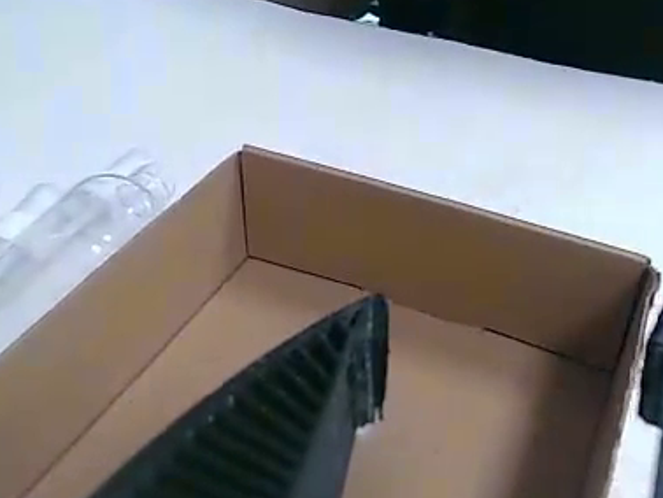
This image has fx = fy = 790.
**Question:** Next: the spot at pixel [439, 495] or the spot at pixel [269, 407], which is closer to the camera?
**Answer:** the spot at pixel [269, 407]

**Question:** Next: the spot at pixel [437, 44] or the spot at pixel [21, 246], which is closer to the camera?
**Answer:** the spot at pixel [21, 246]

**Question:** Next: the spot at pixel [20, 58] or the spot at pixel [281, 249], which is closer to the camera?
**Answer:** the spot at pixel [281, 249]

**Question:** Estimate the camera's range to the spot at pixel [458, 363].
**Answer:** approx. 282 mm

